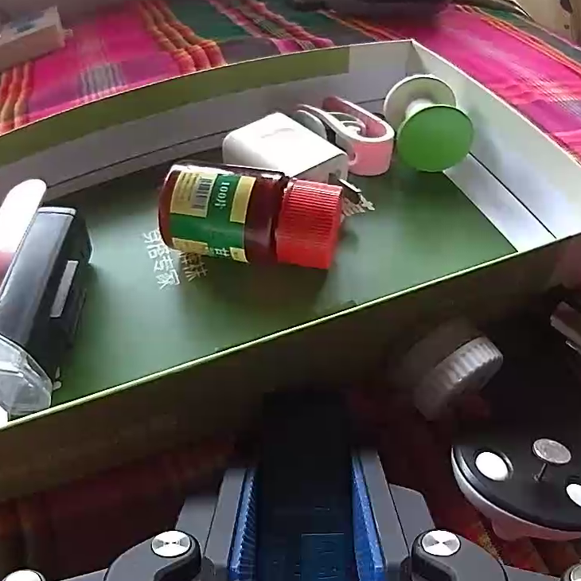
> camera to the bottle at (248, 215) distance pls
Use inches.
about 5.7 in
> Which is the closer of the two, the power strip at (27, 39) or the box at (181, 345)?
the box
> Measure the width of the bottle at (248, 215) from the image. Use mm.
about 30 mm
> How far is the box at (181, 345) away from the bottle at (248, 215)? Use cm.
about 4.5 cm
